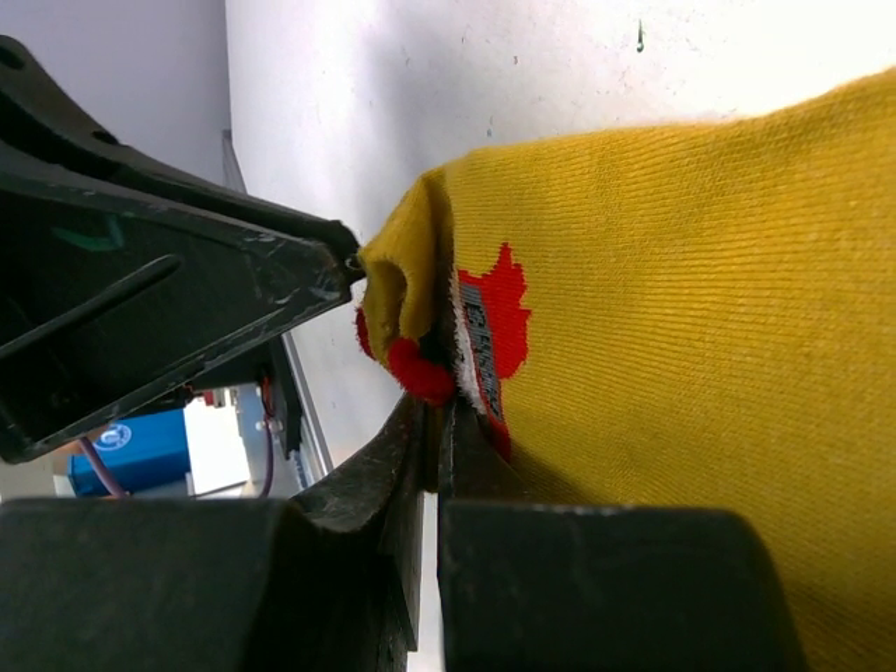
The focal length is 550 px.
the mustard-yellow sock at [676, 290] sideways correction	right by 0.03 meters
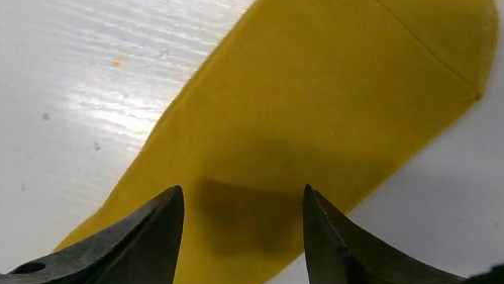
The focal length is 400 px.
the yellow sock at [363, 51] sideways correction	right by 0.04 meters
